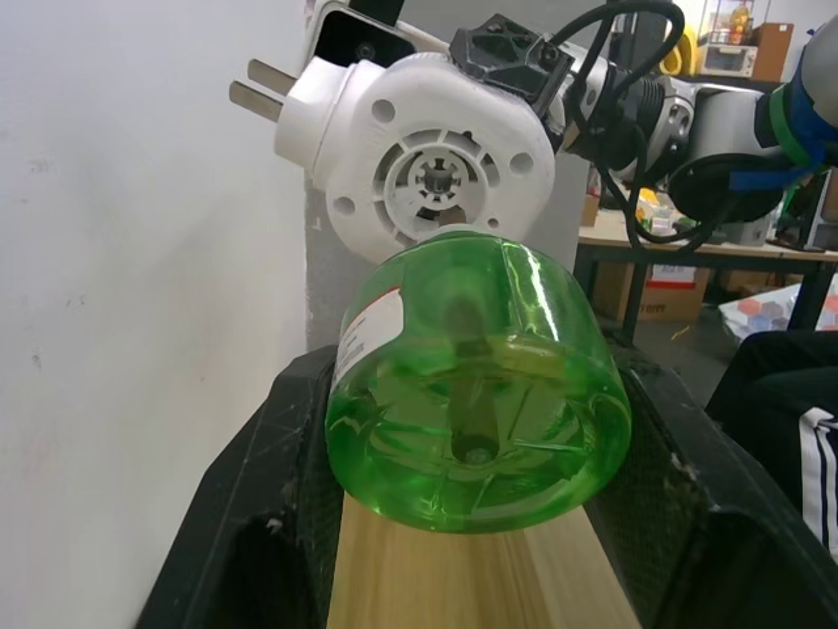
| required jaw opening for the translucent green liquid bottle (centimetres) | 4 |
